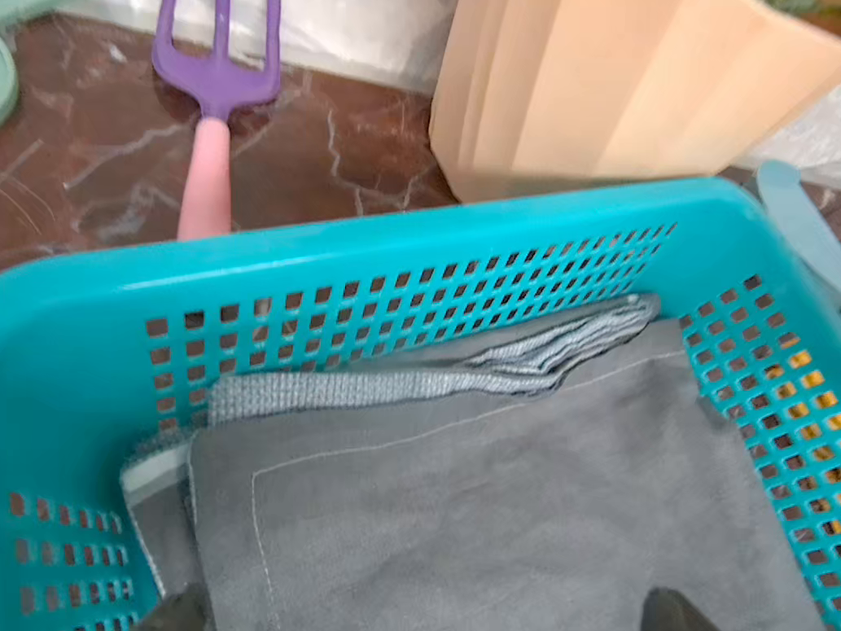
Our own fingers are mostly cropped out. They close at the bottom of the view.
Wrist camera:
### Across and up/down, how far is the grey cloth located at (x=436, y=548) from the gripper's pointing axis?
1 cm right and 10 cm down

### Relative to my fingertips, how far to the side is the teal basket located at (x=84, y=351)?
9 cm left

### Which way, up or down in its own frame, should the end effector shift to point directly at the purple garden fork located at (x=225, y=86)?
up

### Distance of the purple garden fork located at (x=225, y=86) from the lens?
around 32 cm

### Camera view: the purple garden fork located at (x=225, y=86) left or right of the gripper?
left

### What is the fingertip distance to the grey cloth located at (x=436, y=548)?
around 14 cm

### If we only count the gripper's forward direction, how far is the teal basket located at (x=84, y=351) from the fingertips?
around 7 cm

